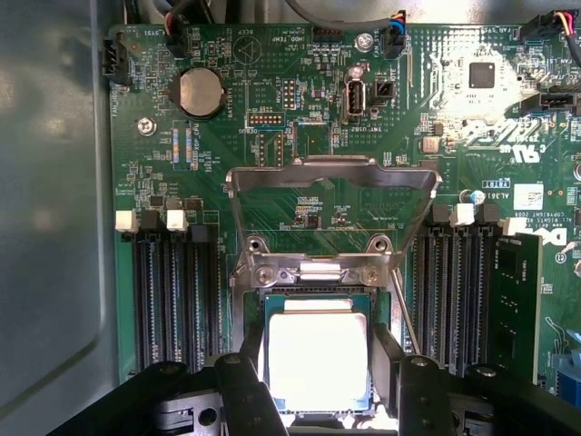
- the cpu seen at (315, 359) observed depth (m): 0.155
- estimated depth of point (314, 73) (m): 0.155
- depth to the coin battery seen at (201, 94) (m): 0.152
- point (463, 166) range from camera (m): 0.158
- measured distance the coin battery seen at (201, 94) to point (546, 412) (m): 0.154
